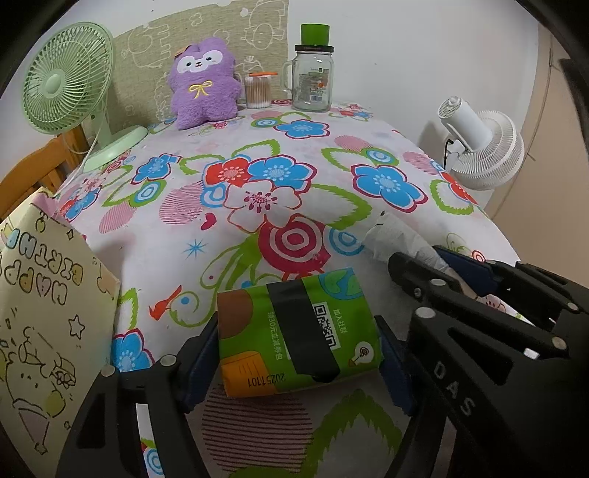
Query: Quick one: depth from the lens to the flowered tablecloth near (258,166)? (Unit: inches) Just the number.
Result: 9.0
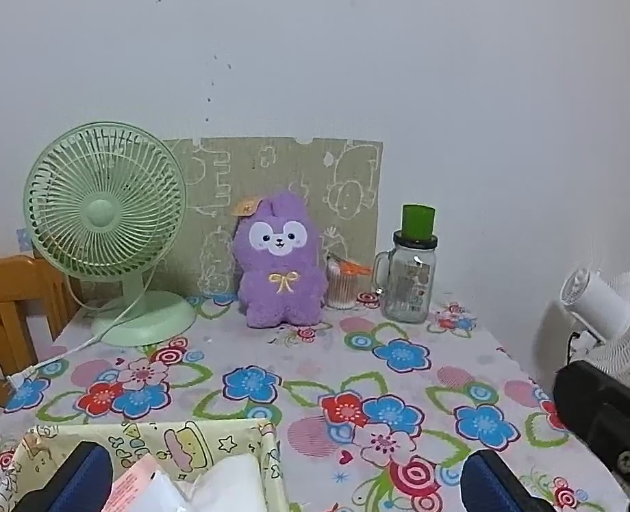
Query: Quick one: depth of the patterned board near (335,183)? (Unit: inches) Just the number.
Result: 29.3
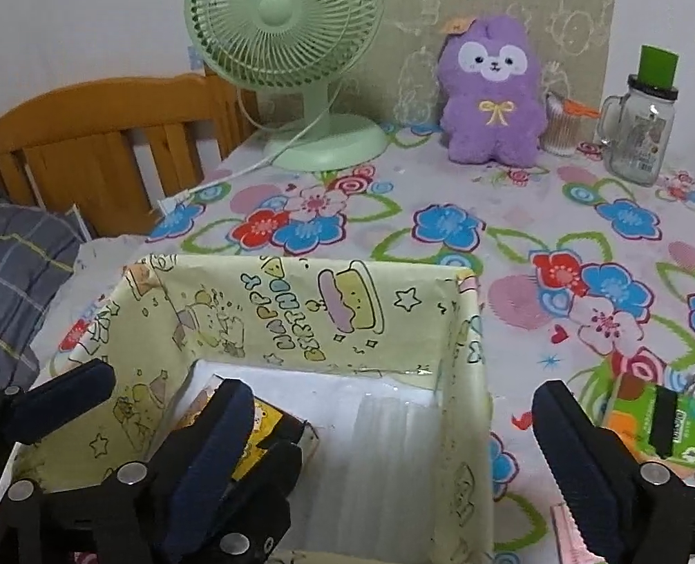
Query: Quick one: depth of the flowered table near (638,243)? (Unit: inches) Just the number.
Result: 14.5
